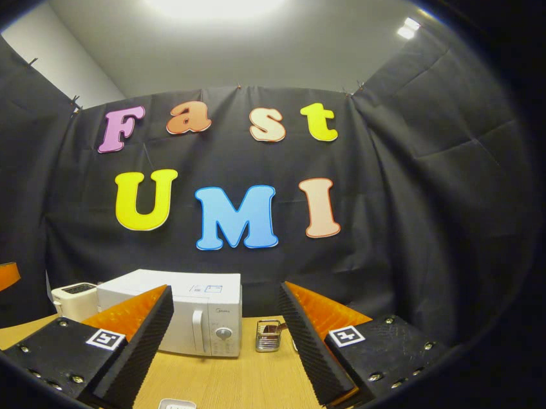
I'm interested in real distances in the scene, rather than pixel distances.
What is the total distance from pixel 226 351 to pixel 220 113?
1165 mm

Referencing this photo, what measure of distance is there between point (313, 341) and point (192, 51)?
2566mm

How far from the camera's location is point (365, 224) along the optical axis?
37.26 inches

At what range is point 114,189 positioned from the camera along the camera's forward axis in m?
0.764

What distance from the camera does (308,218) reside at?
932 millimetres

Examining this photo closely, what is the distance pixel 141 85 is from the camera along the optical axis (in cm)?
179.8

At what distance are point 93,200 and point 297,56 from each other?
2.399m

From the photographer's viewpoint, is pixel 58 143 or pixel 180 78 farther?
pixel 180 78

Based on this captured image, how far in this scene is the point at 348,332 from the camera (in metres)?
0.076

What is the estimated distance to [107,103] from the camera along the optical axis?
2.702 ft

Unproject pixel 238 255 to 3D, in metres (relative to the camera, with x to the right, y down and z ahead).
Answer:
(-0.139, 0.248, 0.843)

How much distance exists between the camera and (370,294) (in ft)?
2.824

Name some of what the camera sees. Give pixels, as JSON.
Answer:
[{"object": "small wire holder", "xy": [268, 335]}]

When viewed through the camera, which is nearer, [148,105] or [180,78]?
[148,105]

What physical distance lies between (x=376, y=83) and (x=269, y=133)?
726 mm

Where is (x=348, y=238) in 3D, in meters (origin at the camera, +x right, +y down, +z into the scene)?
(0.368, 0.183, 0.935)

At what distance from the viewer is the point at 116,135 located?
0.810 m
